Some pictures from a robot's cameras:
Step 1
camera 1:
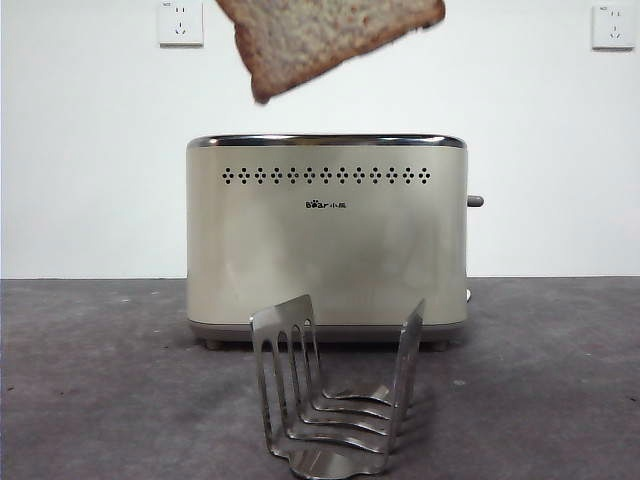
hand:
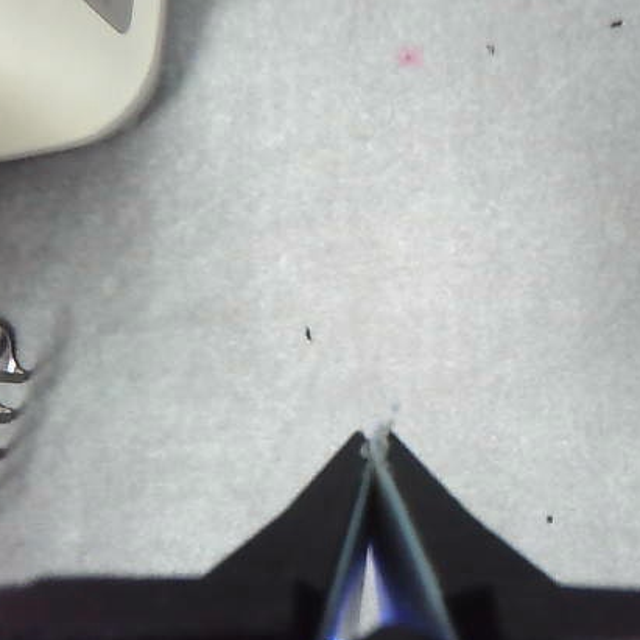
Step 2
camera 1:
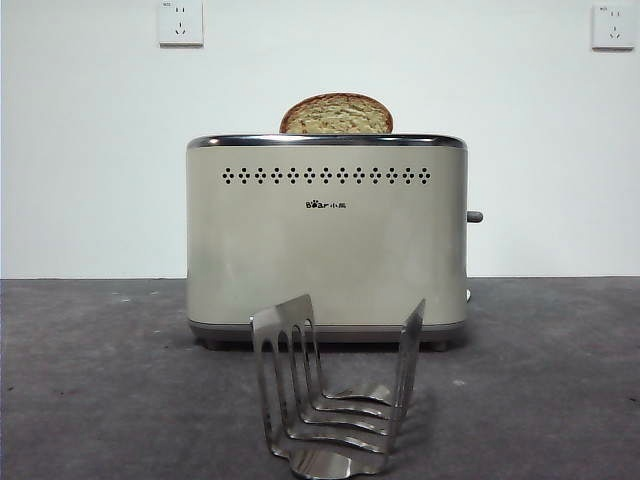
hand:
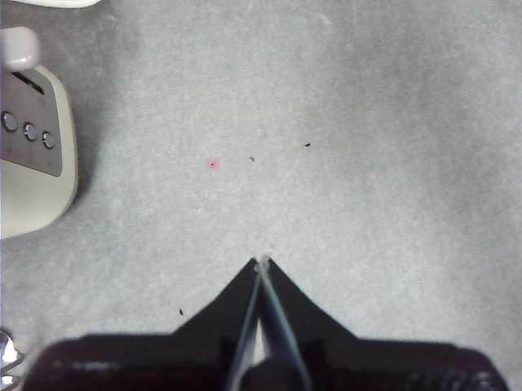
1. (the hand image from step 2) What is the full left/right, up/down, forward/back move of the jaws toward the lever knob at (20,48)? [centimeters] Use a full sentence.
I can touch the lever knob at (20,48) with my fingertips by moving 15.2 centimetres to the left, 7.5 centimetres up and 12.9 centimetres forward.
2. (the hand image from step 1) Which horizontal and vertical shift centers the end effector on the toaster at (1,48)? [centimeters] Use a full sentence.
Aligning the claw with the toaster at (1,48) in the gripper's own frame takes 13.8 centimetres to the left and 6.8 centimetres up.
